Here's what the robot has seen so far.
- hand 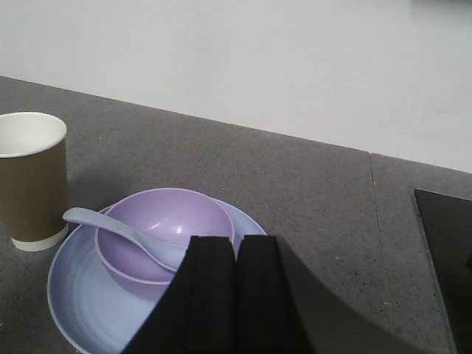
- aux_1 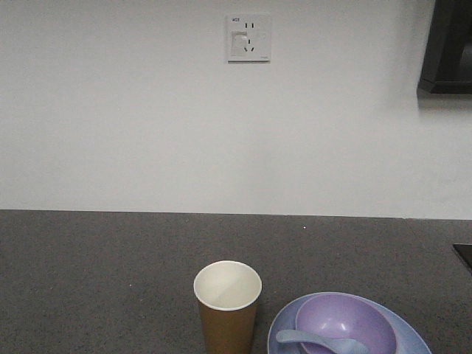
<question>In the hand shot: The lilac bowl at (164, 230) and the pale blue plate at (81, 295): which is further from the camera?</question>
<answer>lilac bowl</answer>
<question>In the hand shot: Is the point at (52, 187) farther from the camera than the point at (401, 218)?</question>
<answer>no</answer>
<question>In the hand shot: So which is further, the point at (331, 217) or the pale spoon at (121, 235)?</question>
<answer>point at (331, 217)</answer>
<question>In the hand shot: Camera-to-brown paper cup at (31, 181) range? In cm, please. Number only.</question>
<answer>34.8</answer>
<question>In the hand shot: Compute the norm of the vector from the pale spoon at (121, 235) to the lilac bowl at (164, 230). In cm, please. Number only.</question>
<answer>6.5</answer>
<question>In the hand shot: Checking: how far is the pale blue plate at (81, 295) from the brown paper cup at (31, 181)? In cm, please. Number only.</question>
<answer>11.7</answer>
